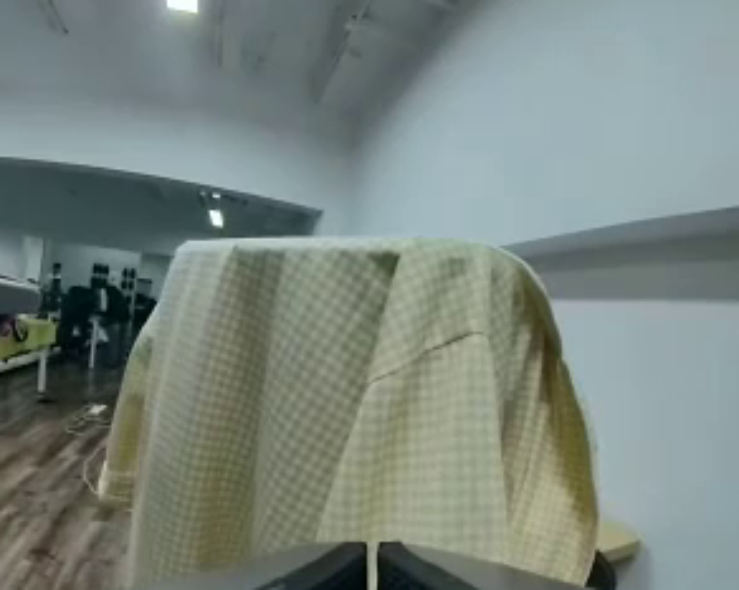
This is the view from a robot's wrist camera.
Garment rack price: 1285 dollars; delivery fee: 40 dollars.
Work out how much farther the spot at column 36, row 403 lies from the camera than the spot at column 340, row 289 does.
about 2.69m
The shirt @ column 330, row 421 is how far from the spot at column 77, row 325?
about 5.81m
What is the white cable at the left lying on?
The cable is lying on the wood-look floor.
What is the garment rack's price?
1285 dollars.
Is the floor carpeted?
No, it looks like wood.
what depth is the shirt @ column 330, row 421 at
about 0.19m
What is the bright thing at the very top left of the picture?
It is a ceiling light.
